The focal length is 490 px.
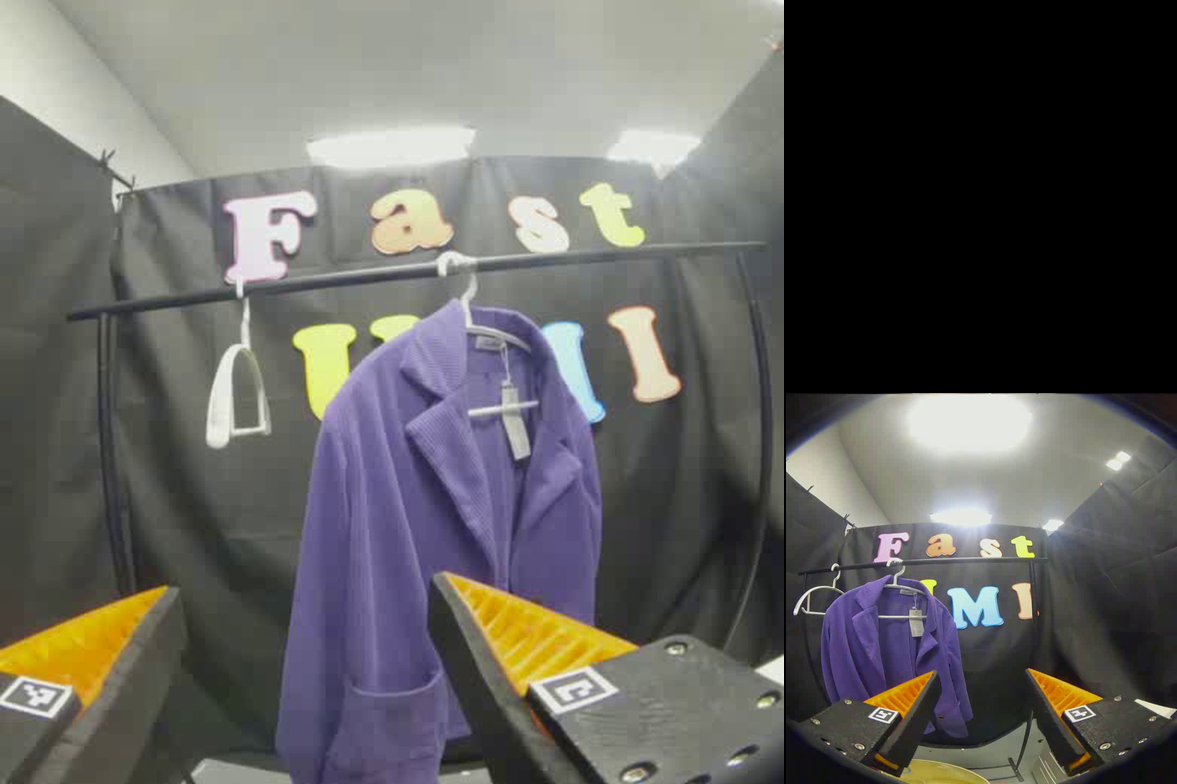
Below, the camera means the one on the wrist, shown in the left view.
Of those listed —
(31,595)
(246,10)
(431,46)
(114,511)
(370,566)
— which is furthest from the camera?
(431,46)

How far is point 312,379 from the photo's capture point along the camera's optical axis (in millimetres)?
1189

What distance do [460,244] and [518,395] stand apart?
0.777 m

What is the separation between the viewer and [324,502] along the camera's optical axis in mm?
376

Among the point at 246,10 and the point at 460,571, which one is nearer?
the point at 460,571

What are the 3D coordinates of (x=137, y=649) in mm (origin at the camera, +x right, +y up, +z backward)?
(-59, -78, -95)

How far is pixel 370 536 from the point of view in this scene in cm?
38.7

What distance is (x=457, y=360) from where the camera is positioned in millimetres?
451

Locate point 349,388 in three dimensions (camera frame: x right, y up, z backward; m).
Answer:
(-0.035, 0.003, -0.406)

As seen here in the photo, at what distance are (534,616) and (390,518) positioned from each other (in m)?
0.283

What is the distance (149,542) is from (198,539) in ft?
0.452

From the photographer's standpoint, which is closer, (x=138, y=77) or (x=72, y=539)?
(x=72, y=539)

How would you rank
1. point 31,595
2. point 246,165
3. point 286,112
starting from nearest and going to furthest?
point 31,595
point 286,112
point 246,165

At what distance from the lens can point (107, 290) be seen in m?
1.164

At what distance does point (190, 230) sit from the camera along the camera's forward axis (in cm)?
124.9

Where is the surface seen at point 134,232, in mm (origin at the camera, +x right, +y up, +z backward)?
(-763, 542, -1228)

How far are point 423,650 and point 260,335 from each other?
992 mm

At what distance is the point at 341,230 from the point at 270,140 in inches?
77.48

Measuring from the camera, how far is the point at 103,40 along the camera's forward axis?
1.388 m

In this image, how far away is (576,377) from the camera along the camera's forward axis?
1032mm

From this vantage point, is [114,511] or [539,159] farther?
[539,159]

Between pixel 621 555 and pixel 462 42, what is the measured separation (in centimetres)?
248.0

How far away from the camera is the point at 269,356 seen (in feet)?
3.881
